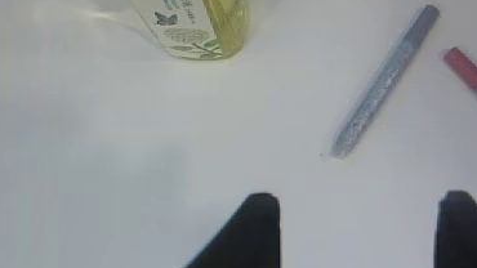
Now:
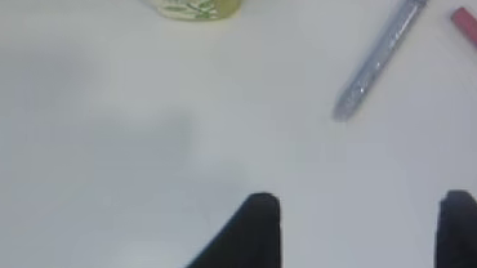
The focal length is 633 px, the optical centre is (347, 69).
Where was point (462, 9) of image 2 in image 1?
[455, 49]
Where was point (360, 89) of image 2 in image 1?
[357, 125]
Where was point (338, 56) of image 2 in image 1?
[336, 93]
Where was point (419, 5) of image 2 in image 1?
[415, 46]
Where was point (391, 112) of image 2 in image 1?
[387, 148]
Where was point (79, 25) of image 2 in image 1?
[87, 62]
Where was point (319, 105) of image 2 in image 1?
[317, 140]
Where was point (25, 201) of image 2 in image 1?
[28, 234]
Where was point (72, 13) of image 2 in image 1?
[81, 51]
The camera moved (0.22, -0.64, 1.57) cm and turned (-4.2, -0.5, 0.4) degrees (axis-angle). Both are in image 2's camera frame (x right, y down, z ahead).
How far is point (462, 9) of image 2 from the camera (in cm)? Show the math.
In image 1: (455, 49)
Lens distortion: small
With the camera's turn undone = (455, 49) rotated by (4.2, 0.5, -0.4) degrees = (461, 2)
Disparity in y = 2 − 9 = -7 px, too small to triangulate
Depth by eye ≈ 43.0 cm
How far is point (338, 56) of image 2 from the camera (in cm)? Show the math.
In image 1: (336, 93)
Lens distortion: small
With the camera's turn undone = (336, 93) rotated by (4.2, 0.5, -0.4) degrees = (342, 47)
Disparity in y = 47 − 56 = -9 px, too small to triangulate
Depth by eye ≈ 43.0 cm
